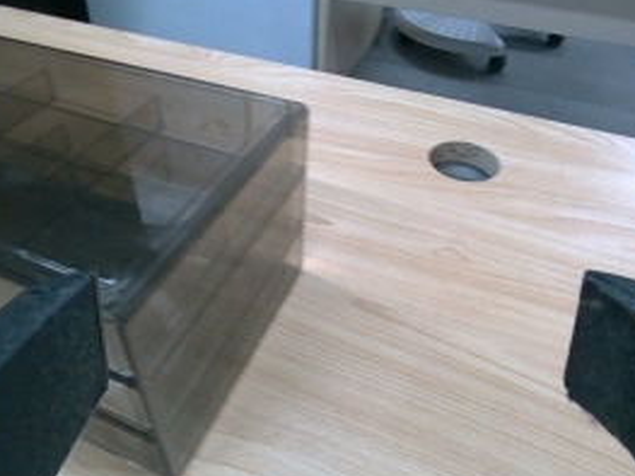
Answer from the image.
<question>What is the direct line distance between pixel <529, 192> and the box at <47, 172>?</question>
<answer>My estimate is 28.8cm.</answer>
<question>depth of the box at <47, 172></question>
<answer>The camera is 20.6cm from the box at <47, 172>.</answer>
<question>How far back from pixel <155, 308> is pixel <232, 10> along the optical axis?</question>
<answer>Around 128.2cm deeper.</answer>
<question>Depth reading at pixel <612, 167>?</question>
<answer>Roughly 37.8cm from the viewpoint.</answer>
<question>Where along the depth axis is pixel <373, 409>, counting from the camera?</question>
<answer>I'd estimate 23.3cm.</answer>
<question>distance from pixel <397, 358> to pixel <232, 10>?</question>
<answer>Looks like 138.4cm.</answer>
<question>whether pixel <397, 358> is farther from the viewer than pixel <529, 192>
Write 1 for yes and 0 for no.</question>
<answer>0</answer>
